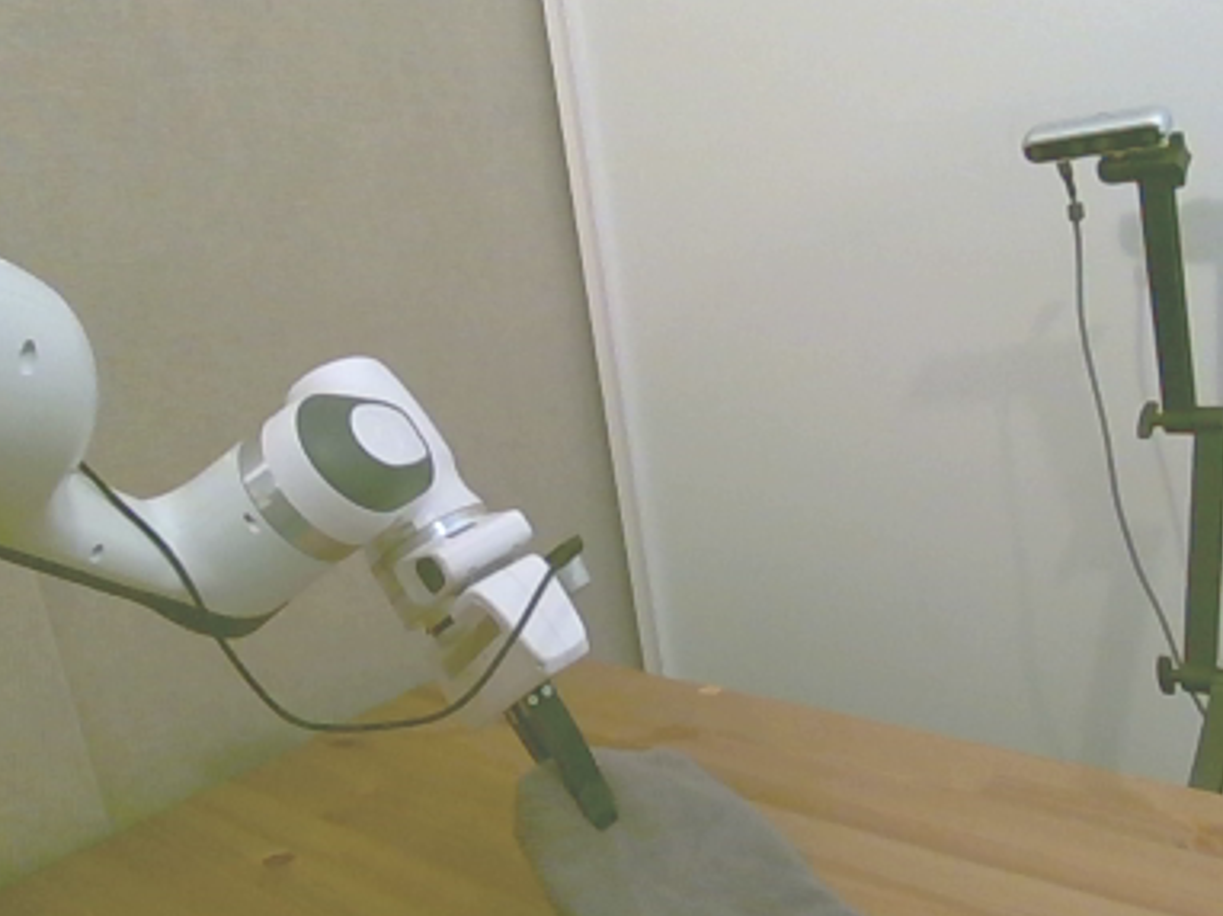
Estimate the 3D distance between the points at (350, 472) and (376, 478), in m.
0.016
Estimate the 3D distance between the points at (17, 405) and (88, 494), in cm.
16.8
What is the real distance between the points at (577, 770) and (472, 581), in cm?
15.1
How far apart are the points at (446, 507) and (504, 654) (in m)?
0.104
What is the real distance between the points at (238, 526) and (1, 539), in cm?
13.3
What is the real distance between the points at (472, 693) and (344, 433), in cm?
22.4
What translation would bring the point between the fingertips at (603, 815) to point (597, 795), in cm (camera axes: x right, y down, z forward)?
-0.4, -1.4, -0.7
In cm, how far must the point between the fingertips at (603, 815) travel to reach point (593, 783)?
2.4
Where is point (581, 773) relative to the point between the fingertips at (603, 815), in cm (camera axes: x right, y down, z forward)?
-1.4, -2.9, -0.9
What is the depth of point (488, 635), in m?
0.806
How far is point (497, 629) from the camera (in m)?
0.782
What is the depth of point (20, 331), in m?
0.539
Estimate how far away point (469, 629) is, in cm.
82.7
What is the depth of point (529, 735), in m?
0.839
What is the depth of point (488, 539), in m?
0.773
